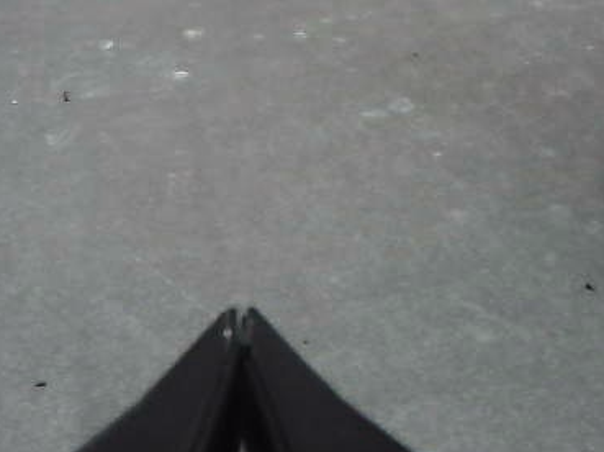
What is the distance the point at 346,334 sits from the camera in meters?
0.294

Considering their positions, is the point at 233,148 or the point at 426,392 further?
the point at 233,148

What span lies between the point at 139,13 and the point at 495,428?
0.453 metres

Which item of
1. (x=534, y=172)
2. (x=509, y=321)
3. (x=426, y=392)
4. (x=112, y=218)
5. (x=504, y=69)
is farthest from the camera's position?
(x=504, y=69)

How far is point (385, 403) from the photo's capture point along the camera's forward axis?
0.267 meters

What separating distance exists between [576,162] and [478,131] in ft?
0.177

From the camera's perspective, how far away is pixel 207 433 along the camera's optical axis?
0.093 meters

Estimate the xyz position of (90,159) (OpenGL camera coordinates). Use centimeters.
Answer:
(-11.8, 3.7, -40.6)

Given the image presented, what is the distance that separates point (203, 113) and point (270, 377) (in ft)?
1.177

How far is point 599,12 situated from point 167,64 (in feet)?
1.039

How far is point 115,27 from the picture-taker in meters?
0.572

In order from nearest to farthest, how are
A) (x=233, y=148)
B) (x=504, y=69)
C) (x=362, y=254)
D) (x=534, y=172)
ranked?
1. (x=362, y=254)
2. (x=534, y=172)
3. (x=233, y=148)
4. (x=504, y=69)

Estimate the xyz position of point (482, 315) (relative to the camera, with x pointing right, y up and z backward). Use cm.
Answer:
(7.0, -3.5, -30.3)

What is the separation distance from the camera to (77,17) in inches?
23.29

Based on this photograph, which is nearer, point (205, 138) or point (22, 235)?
point (22, 235)

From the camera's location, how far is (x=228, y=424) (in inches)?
4.41

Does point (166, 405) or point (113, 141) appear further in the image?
point (113, 141)

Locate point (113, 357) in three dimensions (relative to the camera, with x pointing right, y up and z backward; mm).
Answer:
(-73, -51, -285)

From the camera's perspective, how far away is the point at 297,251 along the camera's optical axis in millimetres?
337

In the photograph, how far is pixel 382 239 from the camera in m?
0.343

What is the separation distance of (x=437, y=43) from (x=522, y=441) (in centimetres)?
33.3

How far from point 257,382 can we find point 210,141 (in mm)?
327

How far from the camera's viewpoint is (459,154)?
1.314 feet
